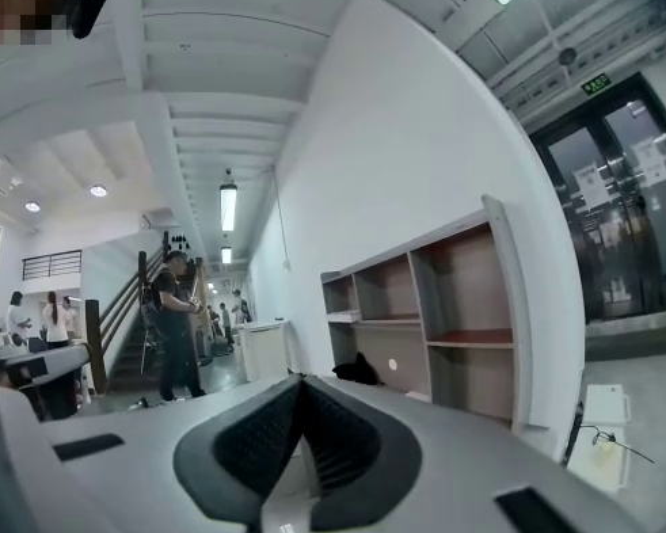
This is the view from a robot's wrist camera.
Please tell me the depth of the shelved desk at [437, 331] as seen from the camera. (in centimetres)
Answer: Somewhere near 59.7 centimetres.
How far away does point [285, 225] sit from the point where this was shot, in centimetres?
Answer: It's 215.0 centimetres away.
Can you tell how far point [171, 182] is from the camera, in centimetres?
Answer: About 186.4 centimetres.
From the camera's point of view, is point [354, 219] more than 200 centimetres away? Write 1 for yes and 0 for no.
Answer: 0
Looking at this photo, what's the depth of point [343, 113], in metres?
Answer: Roughly 1.059 metres from the viewpoint.
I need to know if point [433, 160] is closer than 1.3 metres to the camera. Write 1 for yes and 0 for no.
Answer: 1
